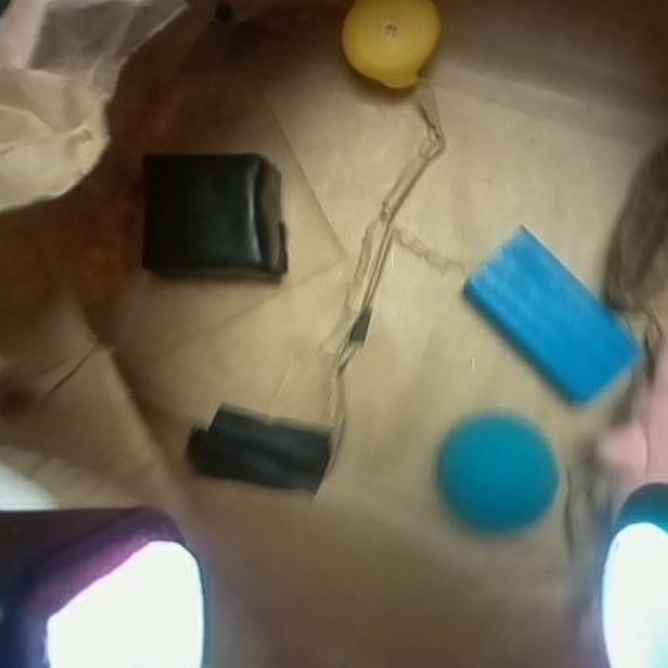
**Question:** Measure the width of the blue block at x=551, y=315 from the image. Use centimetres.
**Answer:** It measures about 3.2 cm.

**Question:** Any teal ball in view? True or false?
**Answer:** true

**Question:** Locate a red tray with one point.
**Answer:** I'd need a view that shows the red tray, and this one doesn't.

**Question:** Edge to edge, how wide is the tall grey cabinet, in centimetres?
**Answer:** I don't see the tall grey cabinet anywhere in the frame.

